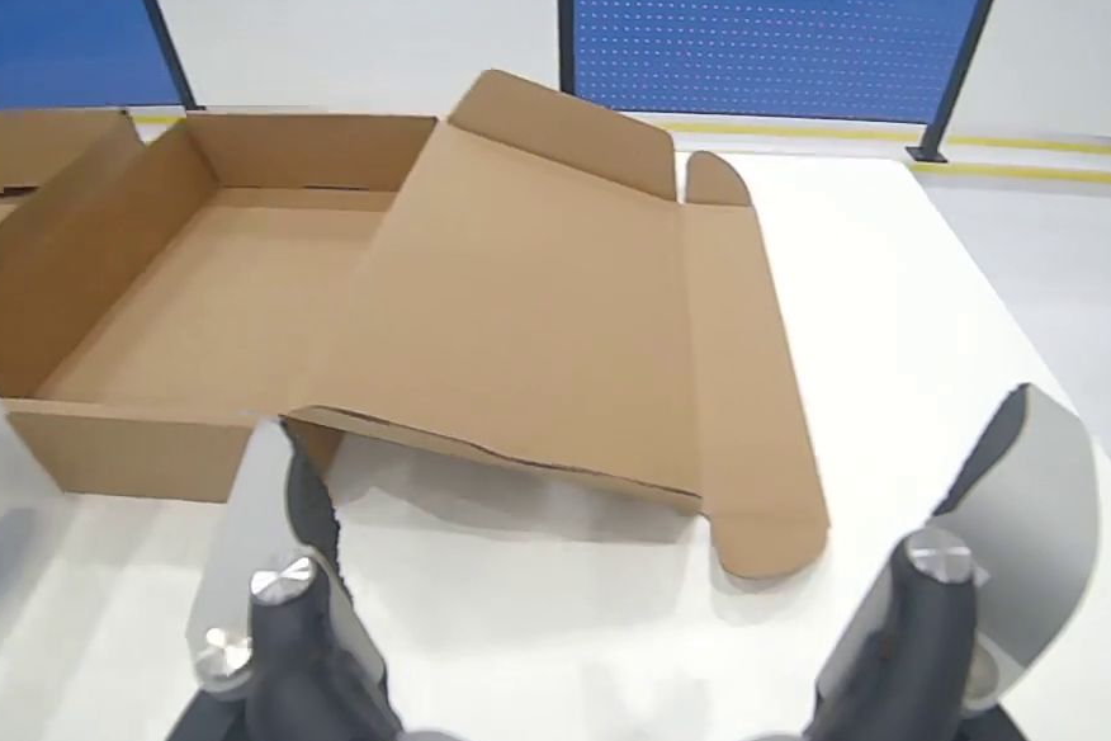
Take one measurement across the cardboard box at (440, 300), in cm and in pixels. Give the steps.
Actual size ~ 48.2 cm
Endpoints: (33, 248), (785, 345)
Apparent size = sqrt((785 - 33)**2 + (345 - 248)**2) = 758 px
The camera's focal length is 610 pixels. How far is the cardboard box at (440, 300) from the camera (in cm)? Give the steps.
Depth = focal length * actual size / apparent size = 610 * 48.2 / 758 = 38.8 cm
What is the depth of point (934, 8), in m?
2.111
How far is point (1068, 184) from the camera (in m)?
2.311
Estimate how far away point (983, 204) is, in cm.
217.3
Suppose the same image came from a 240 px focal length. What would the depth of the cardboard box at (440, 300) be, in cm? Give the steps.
Depth = focal length * actual size / apparent size = 240 * 48.2 / 758 = 15.3 cm
